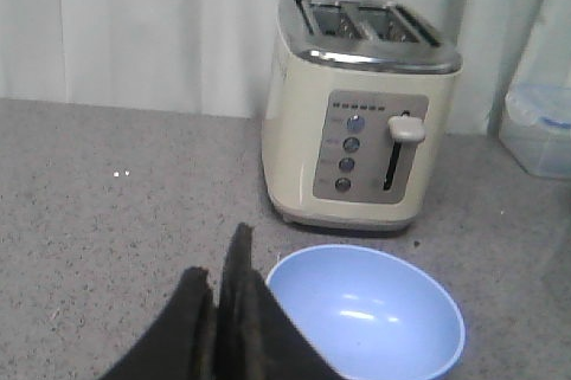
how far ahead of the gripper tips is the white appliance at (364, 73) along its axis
Still 37.2 centimetres.
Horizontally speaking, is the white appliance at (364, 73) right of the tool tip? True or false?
true
